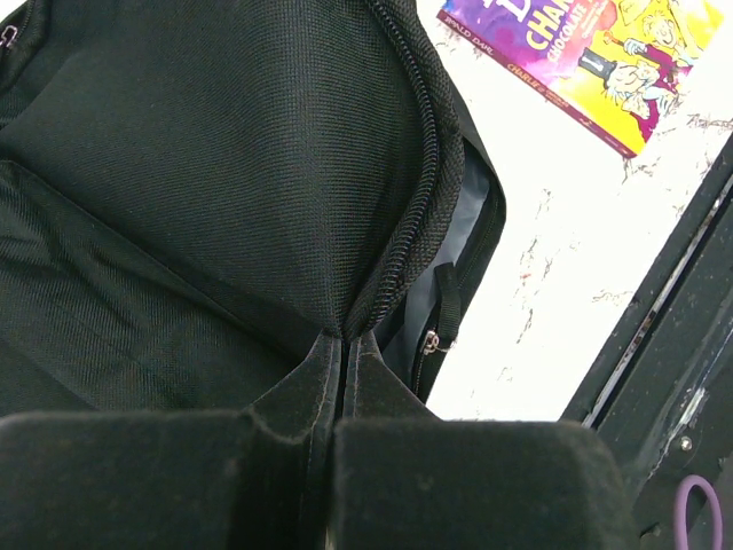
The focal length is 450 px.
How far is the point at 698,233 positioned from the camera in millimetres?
388

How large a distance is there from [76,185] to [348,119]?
0.446 ft

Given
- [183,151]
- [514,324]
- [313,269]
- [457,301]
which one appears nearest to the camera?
[313,269]

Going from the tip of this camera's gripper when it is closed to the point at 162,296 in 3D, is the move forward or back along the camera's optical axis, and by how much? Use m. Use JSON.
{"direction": "forward", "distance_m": 0.063}

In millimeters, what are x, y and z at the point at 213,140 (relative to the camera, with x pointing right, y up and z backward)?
(-56, 50, -159)

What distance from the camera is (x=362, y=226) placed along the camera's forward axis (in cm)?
13.8

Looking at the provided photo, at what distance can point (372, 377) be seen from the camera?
0.099 meters

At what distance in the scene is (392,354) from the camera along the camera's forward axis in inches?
10.21

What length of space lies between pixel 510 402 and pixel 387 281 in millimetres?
263

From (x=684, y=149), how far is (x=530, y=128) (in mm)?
146

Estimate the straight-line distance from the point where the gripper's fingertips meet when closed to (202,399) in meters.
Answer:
0.104

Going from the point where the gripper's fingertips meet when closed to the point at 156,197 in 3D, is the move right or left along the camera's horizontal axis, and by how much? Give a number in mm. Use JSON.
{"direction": "left", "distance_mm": 76}

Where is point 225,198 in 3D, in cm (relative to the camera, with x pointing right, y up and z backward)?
(-5.0, 2.8, -15.6)

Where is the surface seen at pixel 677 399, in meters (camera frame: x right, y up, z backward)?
(0.264, -0.102, -0.381)

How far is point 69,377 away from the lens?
8.35 inches

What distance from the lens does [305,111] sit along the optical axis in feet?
0.454

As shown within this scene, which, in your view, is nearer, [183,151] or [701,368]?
[183,151]

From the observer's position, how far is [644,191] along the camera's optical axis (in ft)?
1.228

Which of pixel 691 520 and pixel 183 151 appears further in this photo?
pixel 691 520

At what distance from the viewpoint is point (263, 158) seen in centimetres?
14.5

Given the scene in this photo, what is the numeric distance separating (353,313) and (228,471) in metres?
0.097

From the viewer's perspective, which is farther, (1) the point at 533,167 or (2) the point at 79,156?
(1) the point at 533,167

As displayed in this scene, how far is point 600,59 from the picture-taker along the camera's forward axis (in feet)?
1.152

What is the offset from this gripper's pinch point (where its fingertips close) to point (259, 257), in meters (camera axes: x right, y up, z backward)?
(-0.030, 0.027, -0.001)

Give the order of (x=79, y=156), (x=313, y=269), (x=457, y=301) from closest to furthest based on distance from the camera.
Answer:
(x=313, y=269) → (x=79, y=156) → (x=457, y=301)

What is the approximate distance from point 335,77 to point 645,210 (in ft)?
1.109

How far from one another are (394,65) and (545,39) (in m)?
0.267
